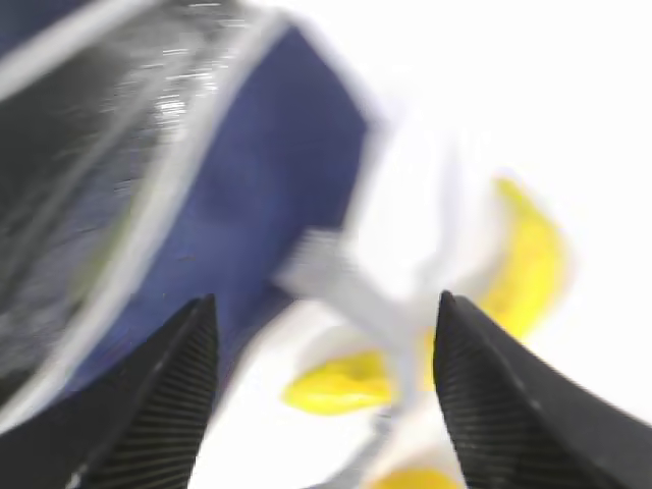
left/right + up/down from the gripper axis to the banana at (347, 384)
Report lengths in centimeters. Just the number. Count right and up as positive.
[1.9, -16.4]
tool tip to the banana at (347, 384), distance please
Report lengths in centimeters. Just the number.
23.2
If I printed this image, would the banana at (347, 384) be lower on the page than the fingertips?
yes
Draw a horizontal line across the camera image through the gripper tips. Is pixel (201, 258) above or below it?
above
